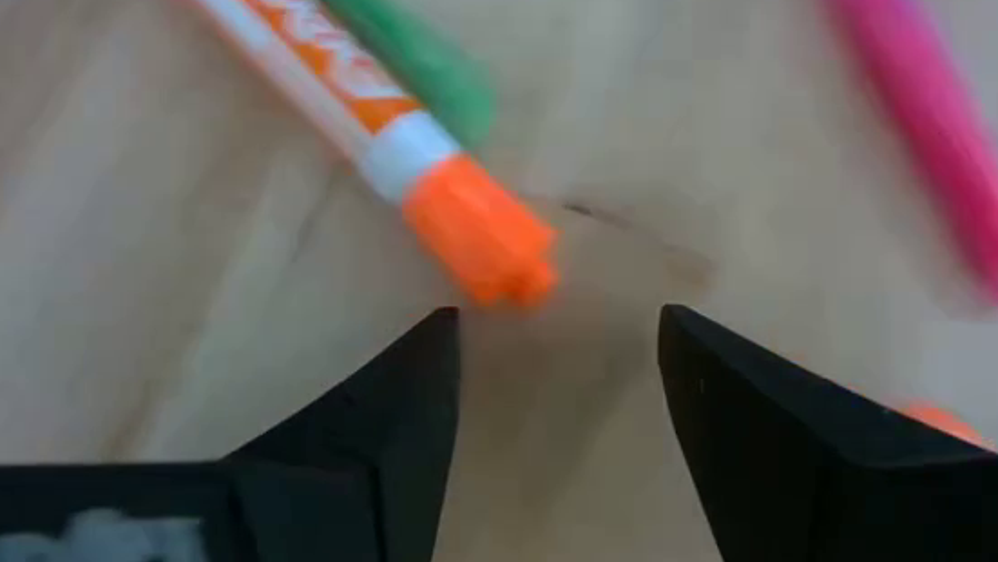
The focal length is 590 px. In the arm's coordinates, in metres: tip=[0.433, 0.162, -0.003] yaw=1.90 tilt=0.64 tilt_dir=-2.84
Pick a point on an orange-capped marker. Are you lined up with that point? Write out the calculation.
Orange-capped marker: pixel (330, 96)
Where the gripper would land, going straight down: (571, 336)
Error right in the image ≈ -0.041 m
Error up in the image ≈ 0.036 m
Image right, in the arm's axes = (cos(yaw), sin(yaw)) = (cos(1.90), sin(1.90)) = (-0.323, 0.946)
Image up, in the arm's axes = (-sin(yaw), cos(yaw)) = (-0.946, -0.323)
Move = error right · image right + error up · image up = -0.041 · (-0.323, 0.946) + 0.036 · (-0.946, -0.323) = (-0.021, -0.050) m
Target = tip + move = (0.433, 0.162) + (-0.021, -0.050) = (0.412, 0.112) m
Distance to move = √((-0.021)² + (-0.050)²) = 0.054 m
Lined up (within 0.02 m)? 0.054 ≥ 0.02, so no
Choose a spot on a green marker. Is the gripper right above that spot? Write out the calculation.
Green marker: pixel (383, 33)
Where the gripper would land, going straight down: (571, 336)
Error right in the image ≈ -0.037 m
Error up in the image ≈ 0.060 m
Image right, in the arm's axes = (cos(yaw), sin(yaw)) = (cos(1.90), sin(1.90)) = (-0.323, 0.946)
Image up, in the arm's axes = (-sin(yaw), cos(yaw)) = (-0.946, -0.323)
Move = error right · image right + error up · image up = -0.037 · (-0.323, 0.946) + 0.060 · (-0.946, -0.323) = (-0.045, -0.054) m
Target = tip + move = (0.433, 0.162) + (-0.045, -0.054) = (0.388, 0.108) m
Distance to move = √((-0.045)² + (-0.054)²) = 0.070 m
Lined up (within 0.02 m)? 0.070 ≥ 0.02, so no
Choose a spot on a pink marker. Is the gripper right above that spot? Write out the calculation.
Pink marker: pixel (944, 122)
Where the gripper would land, going straight down: (571, 336)
Error right in the image ≈ 0.077 m
Error up in the image ≈ 0.041 m
Image right, in the arm's axes = (cos(yaw), sin(yaw)) = (cos(1.90), sin(1.90)) = (-0.323, 0.946)
Image up, in the arm's axes = (-sin(yaw), cos(yaw)) = (-0.946, -0.323)
Move = error right · image right + error up · image up = 0.077 · (-0.323, 0.946) + 0.041 · (-0.946, -0.323) = (-0.064, 0.060) m
Target = tip + move = (0.433, 0.162) + (-0.064, 0.060) = (0.369, 0.222) m
Distance to move = √((-0.064)² + 0.060²) = 0.088 m
Lined up (within 0.02 m)? 0.088 ≥ 0.02, so no
